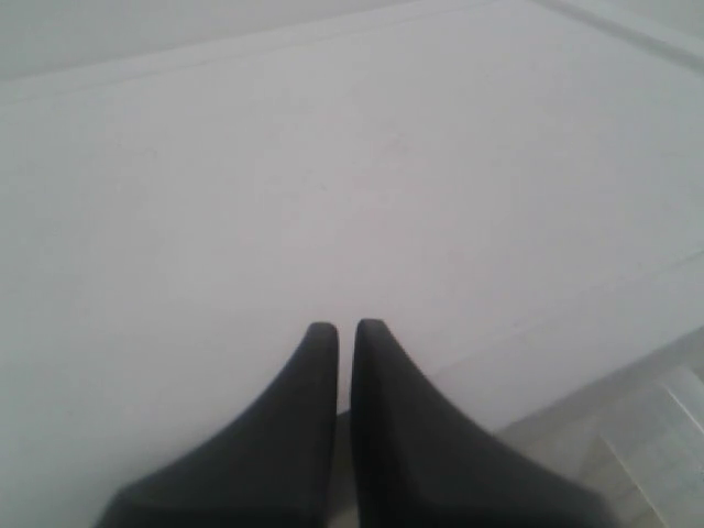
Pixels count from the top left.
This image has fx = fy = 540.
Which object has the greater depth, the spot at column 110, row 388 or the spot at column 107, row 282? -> The spot at column 107, row 282
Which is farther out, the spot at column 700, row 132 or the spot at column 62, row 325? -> The spot at column 700, row 132
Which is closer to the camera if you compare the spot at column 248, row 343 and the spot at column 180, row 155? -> The spot at column 248, row 343
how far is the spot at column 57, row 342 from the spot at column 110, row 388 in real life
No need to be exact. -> 3 cm
